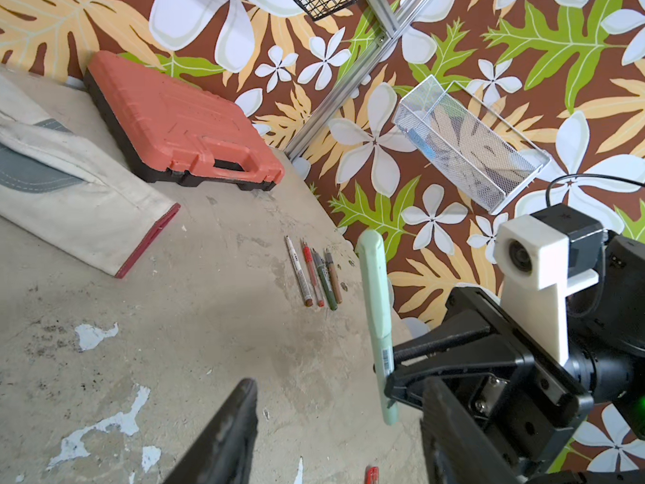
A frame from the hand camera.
Operator: What is the separation between the fingertips and the pale green matte pen at column 382, row 324? Answer in a sentence.
Robot: Distance from the claw tips to the pale green matte pen at column 382, row 324 is estimated at 7.9 centimeters.
